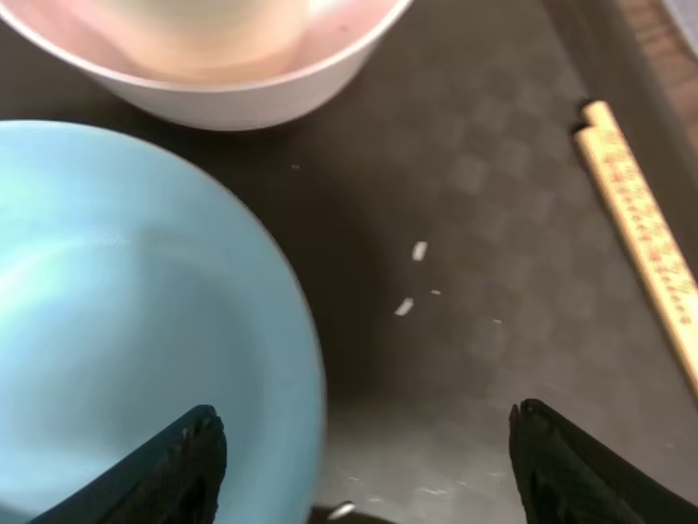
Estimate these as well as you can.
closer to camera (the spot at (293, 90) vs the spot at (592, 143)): The spot at (293, 90)
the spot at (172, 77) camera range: 0.153 m
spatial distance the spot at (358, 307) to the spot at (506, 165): 0.072 m
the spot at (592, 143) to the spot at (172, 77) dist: 0.143 m
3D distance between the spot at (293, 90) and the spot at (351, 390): 0.087 m
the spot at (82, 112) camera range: 0.148 m
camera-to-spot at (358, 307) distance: 0.148 m
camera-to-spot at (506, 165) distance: 0.162 m
